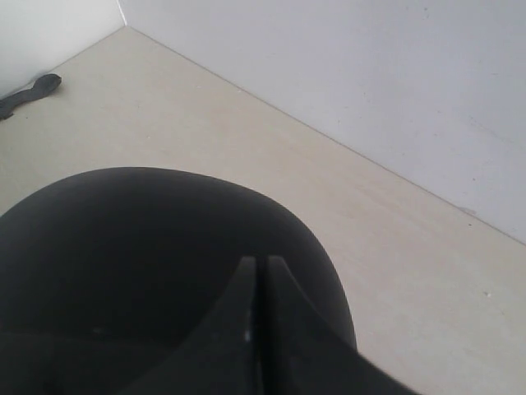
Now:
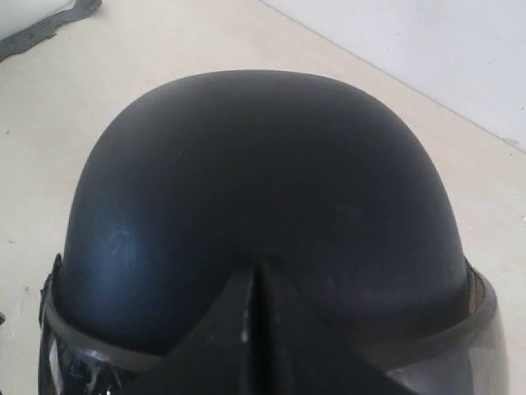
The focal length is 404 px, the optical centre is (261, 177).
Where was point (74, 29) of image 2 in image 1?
[32, 108]
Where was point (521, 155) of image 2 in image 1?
[483, 227]
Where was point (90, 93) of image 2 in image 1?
[42, 173]
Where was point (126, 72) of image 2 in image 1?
[81, 150]
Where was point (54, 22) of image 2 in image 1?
[12, 102]
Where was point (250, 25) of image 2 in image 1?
[209, 100]
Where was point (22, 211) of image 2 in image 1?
out of view
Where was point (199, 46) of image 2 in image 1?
[157, 122]
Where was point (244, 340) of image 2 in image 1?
on the gripper
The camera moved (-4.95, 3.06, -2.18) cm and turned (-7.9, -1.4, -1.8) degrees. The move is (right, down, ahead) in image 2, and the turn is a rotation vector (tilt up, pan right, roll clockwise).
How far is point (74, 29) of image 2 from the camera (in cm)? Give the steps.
Same point in image 1: (32, 108)
Lens distortion: small
With the camera's turn undone = (32, 108) rotated by (7.9, 1.4, 1.8) degrees = (40, 43)
Shift in x = 40 − 74 = -34 px
Pixels from centre = 40 − 261 = -221 px
Depth = (focal length × move right − pixels from centre × move ahead) ÷ shift = (404 × (-4.95) − (-221) × (-2.18)) ÷ (-34) = (-1999.8 − 481.78) ÷ (-34) = -2481.58 ÷ (-34) = 73.0 cm
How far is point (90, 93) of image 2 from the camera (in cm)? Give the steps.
Same point in image 1: (42, 173)
Lens distortion: small
With the camera's turn undone = (42, 173) rotated by (7.9, 1.4, 1.8) degrees = (53, 111)
Shift in x = 53 − 90 = -37 px
Pixels from centre = 53 − 261 = -208 px
Depth = (focal length × move right − pixels from centre × move ahead) ÷ shift = (404 × (-4.95) − (-208) × (-2.18)) ÷ (-37) = (-1999.8 − 453.44) ÷ (-37) = -2453.24 ÷ (-37) = 66.3 cm
